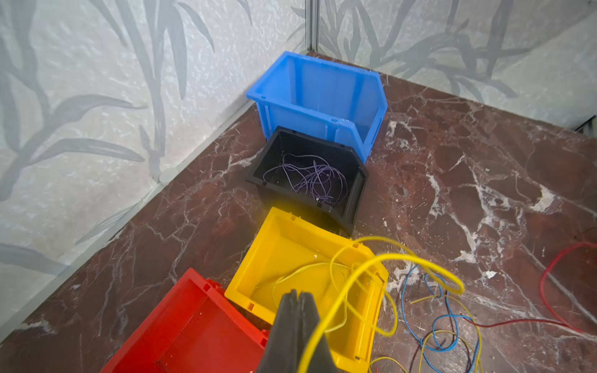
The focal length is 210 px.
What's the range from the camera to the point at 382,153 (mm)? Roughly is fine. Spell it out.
Four hundred forty-two millimetres.
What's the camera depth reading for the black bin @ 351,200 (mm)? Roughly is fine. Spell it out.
Three hundred forty-six millimetres.
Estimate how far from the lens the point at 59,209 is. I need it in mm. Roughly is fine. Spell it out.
Three hundred twenty-four millimetres.
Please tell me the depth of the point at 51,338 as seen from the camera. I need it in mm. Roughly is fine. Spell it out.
Two hundred ninety-four millimetres.
